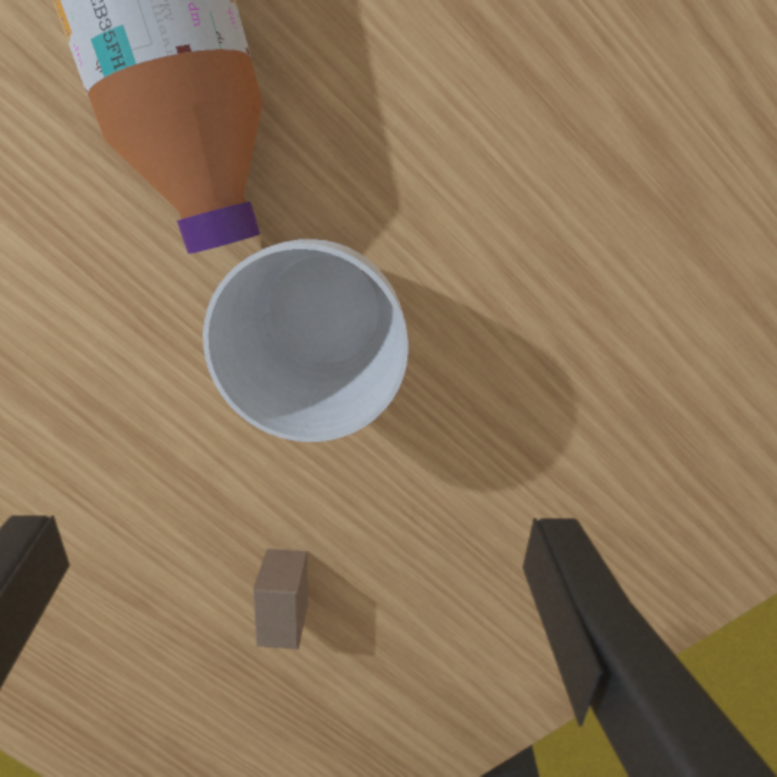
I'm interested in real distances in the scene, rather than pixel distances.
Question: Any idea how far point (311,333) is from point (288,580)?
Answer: ~128 mm

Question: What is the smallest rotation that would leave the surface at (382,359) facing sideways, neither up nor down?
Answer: ~13°

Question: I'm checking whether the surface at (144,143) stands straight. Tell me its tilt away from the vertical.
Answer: ~55°

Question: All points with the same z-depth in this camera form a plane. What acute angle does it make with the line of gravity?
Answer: ~69°

